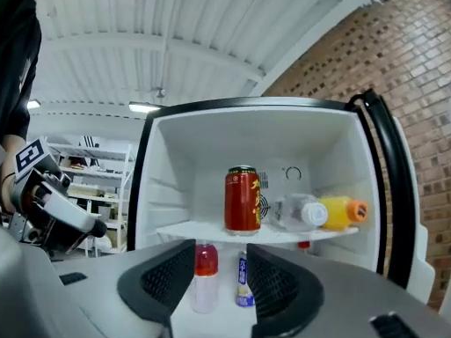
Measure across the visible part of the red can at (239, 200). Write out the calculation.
Real size ≈ 6.0 cm
Edge pixels: (225, 200), (259, 200)
Size in pixels = 259 − 225 = 34 px
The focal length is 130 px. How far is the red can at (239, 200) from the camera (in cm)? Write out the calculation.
Depth = focal length × real size / size in pixels = 130 × 6.0 / 34 = 22.9 cm
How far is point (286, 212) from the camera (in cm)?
22.5
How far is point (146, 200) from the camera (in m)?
0.198
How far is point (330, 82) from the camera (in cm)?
75.9
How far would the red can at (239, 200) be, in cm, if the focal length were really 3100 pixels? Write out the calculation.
Depth = focal length × real size / size in pixels = 3100 × 6.0 / 34 = 547.1 cm
